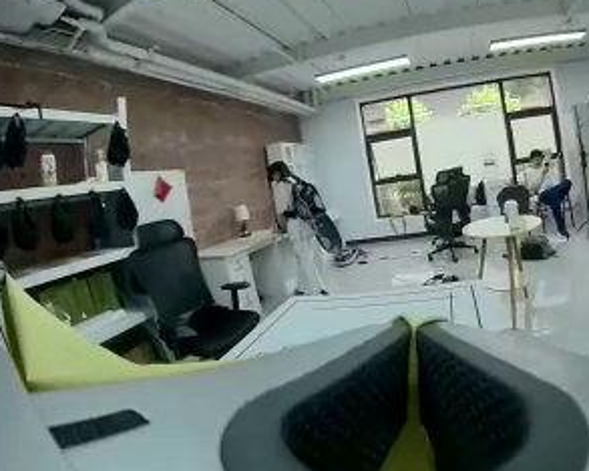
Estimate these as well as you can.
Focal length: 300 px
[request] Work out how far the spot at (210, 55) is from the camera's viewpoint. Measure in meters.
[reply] Approximately 4.659 m
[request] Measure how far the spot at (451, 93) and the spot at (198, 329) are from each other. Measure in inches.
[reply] Approximately 241.1 in
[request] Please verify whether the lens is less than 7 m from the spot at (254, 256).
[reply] Yes
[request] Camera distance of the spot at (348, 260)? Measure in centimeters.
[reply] Approximately 611.2 cm
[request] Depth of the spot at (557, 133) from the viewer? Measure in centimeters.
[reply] Approximately 463.8 cm
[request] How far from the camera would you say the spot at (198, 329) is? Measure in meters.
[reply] Approximately 2.802 m
